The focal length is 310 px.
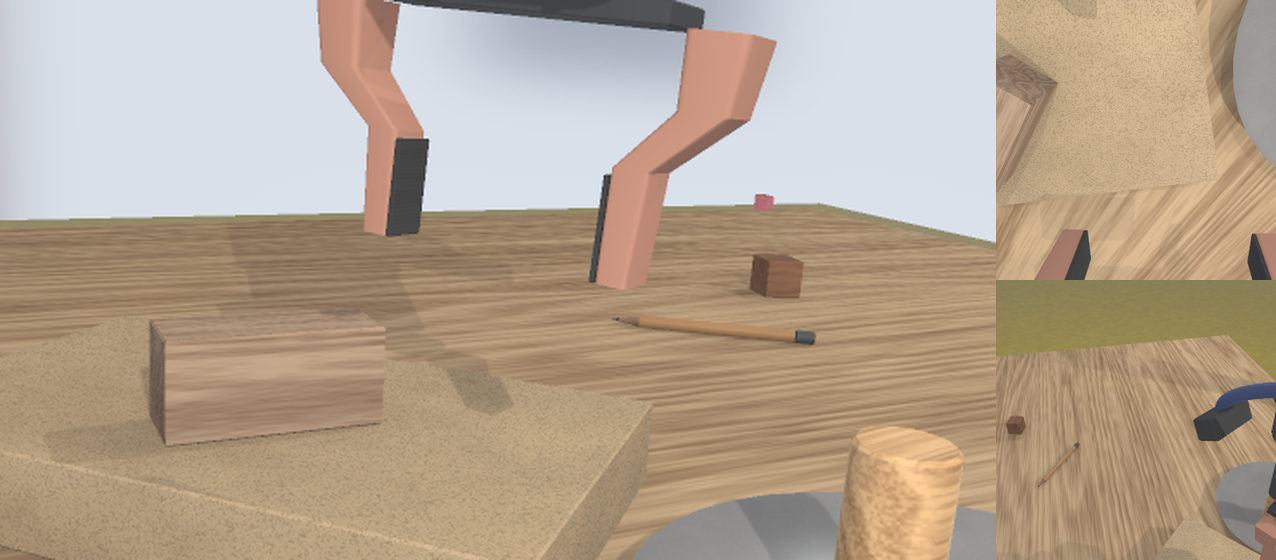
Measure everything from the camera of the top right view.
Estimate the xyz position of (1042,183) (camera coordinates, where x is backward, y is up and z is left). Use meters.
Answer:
(-0.207, -0.028, 0.059)

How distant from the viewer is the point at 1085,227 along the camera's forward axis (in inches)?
10.43

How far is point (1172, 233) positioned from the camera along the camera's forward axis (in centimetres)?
25.5

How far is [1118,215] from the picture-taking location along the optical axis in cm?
25.4

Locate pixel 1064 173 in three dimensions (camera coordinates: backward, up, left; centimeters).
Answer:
(-20.1, -2.1, 4.5)

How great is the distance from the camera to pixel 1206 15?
17.3 cm

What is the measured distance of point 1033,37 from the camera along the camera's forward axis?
0.535 ft

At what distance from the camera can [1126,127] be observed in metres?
0.179

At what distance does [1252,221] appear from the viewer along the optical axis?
23.7 cm

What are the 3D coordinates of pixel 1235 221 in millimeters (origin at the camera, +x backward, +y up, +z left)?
(-239, -65, -80)

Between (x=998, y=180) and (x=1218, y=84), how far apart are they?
0.453 feet

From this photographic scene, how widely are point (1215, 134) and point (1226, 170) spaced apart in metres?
0.031

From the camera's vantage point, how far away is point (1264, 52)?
0.166 metres

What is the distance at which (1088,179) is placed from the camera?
201 millimetres

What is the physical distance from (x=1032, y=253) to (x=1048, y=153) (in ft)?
0.452
